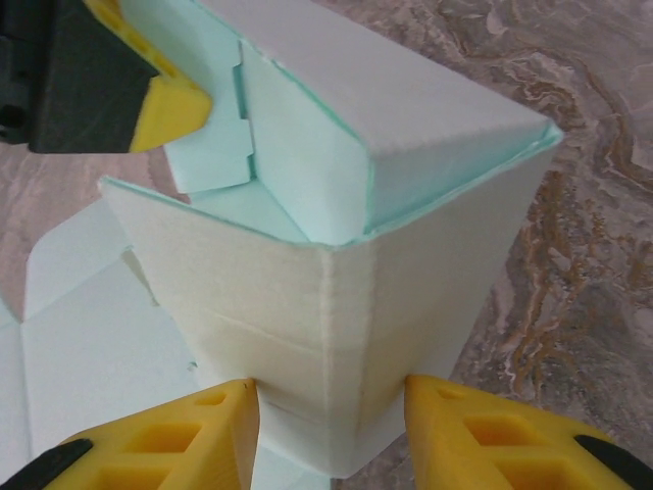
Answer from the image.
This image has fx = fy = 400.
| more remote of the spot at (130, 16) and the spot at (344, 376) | spot at (130, 16) |
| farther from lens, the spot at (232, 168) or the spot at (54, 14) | spot at (232, 168) |
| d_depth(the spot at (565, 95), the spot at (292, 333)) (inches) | 8.1 |
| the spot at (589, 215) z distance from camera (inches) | 9.6 |
